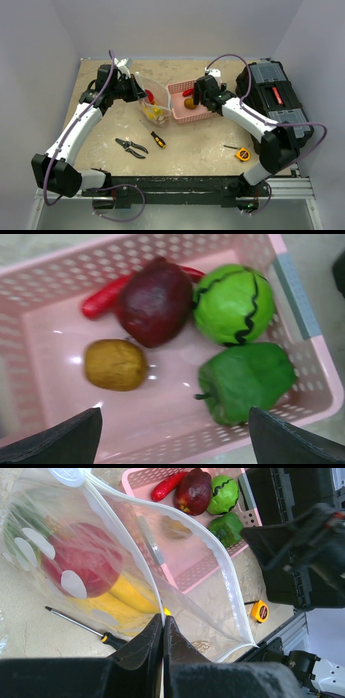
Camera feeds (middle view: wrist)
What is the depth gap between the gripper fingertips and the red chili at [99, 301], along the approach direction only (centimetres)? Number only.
16.7
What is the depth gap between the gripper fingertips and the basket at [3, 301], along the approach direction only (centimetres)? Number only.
15.8
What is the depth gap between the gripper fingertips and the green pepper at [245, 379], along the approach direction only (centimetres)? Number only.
6.9
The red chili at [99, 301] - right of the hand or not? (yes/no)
no
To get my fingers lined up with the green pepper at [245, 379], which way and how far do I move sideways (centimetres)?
6.1 right
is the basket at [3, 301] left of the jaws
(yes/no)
yes
